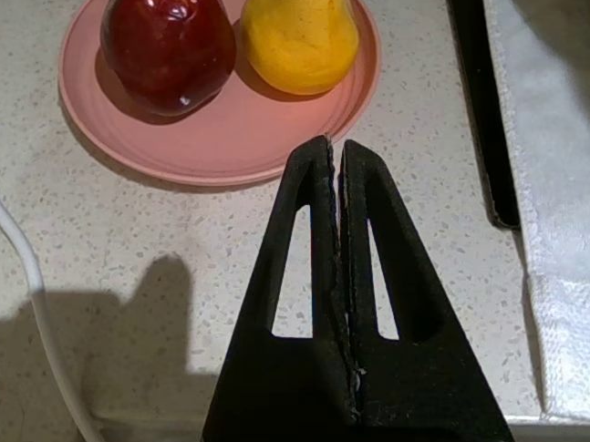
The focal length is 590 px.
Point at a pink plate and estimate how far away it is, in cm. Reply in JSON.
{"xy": [222, 148], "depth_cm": 33.9}
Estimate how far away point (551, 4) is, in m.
0.39
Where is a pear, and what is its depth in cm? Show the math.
Pixel: (299, 31)
Edges: (242, 31), (351, 14)
Apparent size = √((351 - 242)² + (31 - 14)²) = 110 px
Actual size ≈ 6.2 cm
Depth = focal length × actual size / apparent size = 590 × 6.2 / 110 = 33.3 cm
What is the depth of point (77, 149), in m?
0.34
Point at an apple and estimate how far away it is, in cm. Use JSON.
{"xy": [165, 31], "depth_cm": 30.3}
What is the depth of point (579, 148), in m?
0.34
